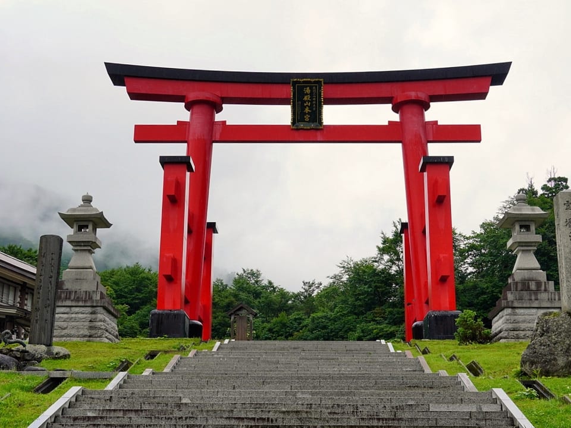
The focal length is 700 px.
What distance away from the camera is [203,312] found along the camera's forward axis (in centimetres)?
2279

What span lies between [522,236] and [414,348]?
457cm

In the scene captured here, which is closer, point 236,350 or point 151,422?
point 151,422

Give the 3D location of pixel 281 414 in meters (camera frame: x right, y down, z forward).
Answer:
(-0.05, 2.46, 8.56)

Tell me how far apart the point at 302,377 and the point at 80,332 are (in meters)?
8.87

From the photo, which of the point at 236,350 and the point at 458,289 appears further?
the point at 458,289

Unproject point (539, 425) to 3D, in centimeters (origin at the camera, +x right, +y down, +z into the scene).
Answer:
(290, 242, 790)

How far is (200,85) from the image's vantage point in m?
21.7

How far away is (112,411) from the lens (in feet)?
29.2

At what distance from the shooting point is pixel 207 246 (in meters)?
23.5

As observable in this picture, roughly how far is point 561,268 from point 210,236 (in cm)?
1403

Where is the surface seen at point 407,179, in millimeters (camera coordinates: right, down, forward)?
(3675, -1052, 21023)

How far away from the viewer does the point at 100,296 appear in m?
18.4

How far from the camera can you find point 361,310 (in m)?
30.6

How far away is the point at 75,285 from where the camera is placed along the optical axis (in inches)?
736

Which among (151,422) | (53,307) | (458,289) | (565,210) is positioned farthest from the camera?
(458,289)

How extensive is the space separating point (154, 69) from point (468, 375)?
47.0ft

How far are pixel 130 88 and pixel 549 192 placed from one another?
21433mm

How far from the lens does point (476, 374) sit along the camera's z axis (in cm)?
1143

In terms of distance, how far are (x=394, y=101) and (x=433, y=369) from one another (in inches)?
434

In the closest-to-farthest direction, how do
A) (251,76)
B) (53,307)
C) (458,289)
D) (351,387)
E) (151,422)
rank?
1. (151,422)
2. (351,387)
3. (53,307)
4. (251,76)
5. (458,289)

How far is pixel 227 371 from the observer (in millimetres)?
11921

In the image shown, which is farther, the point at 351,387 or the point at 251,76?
the point at 251,76
